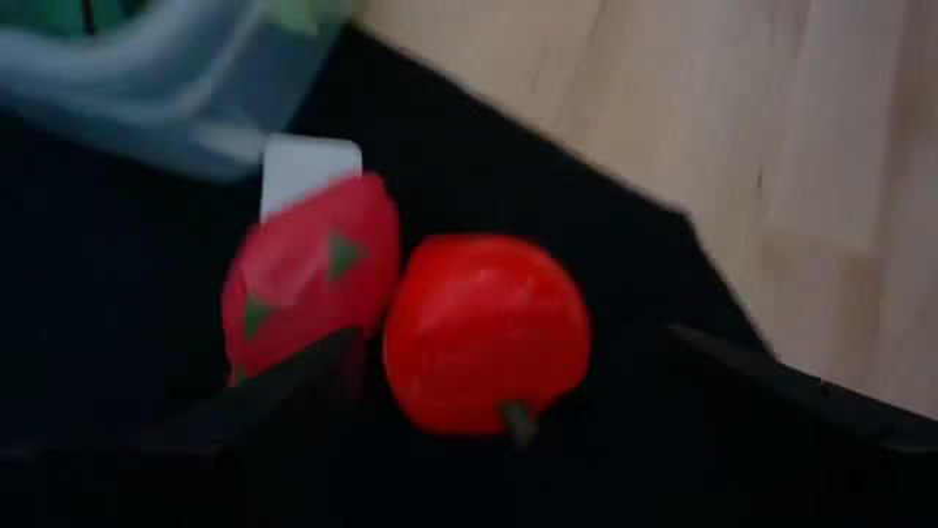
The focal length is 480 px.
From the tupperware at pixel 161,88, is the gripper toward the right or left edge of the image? right
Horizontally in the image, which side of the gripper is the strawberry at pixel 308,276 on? left
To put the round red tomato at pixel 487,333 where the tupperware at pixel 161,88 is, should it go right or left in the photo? left
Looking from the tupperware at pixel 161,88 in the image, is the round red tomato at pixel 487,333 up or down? down
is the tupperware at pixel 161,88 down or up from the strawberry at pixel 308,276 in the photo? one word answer up
